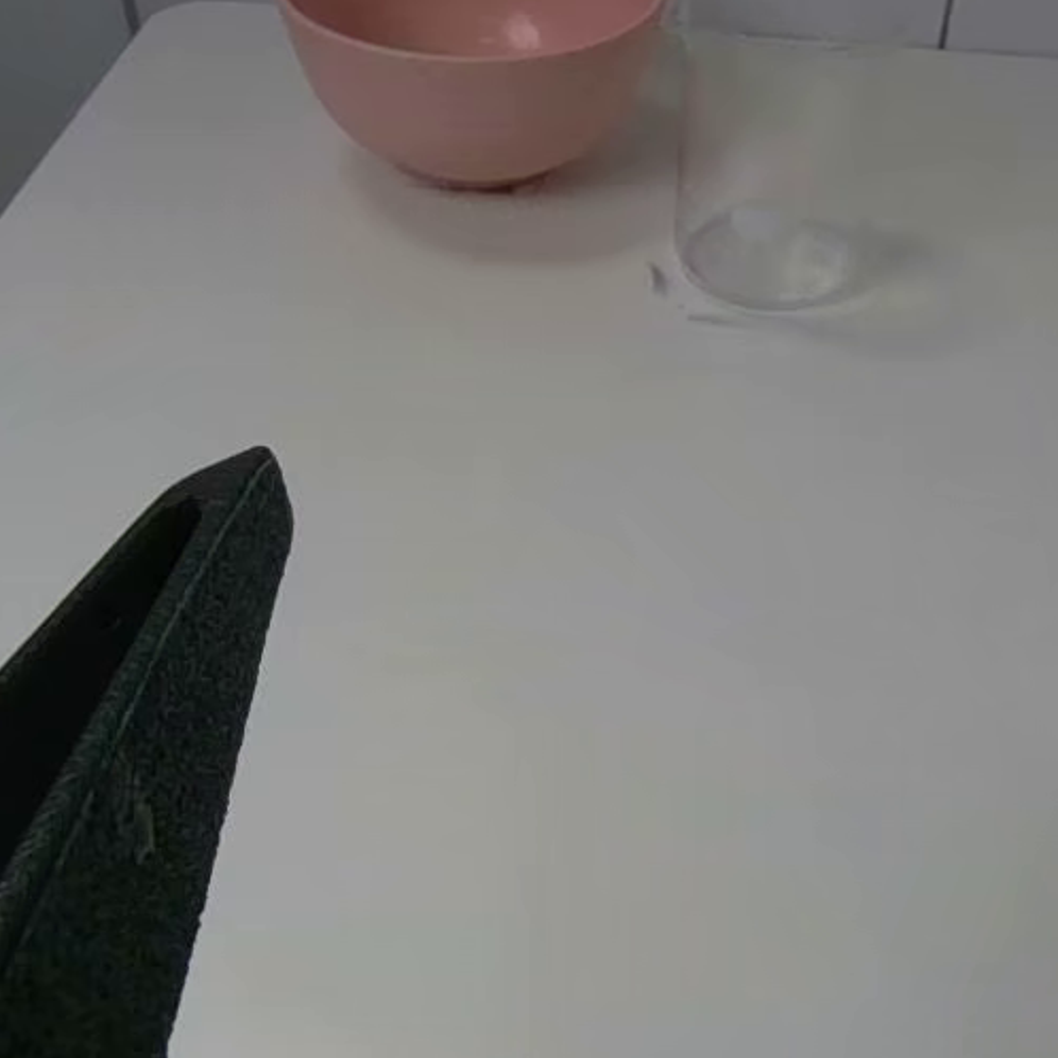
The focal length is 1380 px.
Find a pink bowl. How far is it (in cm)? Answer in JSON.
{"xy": [466, 13], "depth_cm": 58.6}
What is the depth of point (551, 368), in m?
0.470
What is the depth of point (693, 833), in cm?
34.3
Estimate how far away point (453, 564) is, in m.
0.404
